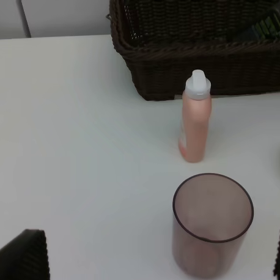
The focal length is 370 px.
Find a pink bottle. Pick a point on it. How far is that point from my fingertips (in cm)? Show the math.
Where the fingertips would meet: at (161, 239), depth ≈ 12.4 cm
Pink bottle: at (197, 122), depth ≈ 41.9 cm
Forward = object depth − fingertip depth = 41.9 − 12.4 = 29.5 cm
Right of the fingertips ≈ 4.8 cm
Down from the fingertips ≈ -6.0 cm
Straight-line distance = √(forward² + right² + down²) = √(29.5² + 4.8² + (-6.0)²) = 30.5 cm
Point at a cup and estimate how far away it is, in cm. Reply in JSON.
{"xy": [213, 226], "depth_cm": 38.9}
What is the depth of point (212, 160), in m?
0.474
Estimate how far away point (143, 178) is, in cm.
45.5
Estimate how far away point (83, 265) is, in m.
0.384
